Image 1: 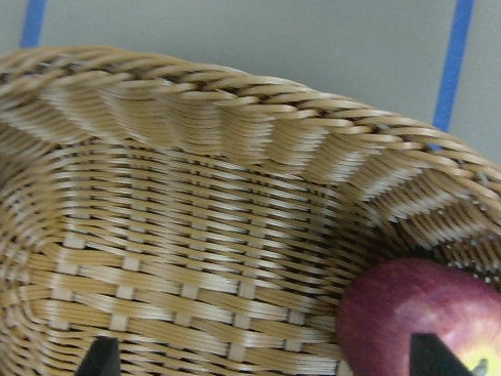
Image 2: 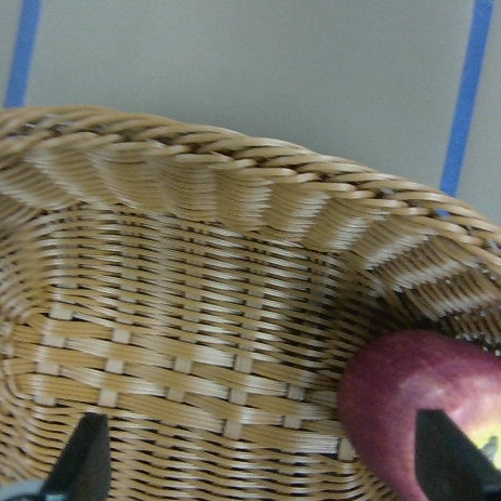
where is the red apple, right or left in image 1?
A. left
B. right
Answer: B
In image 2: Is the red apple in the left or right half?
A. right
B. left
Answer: A
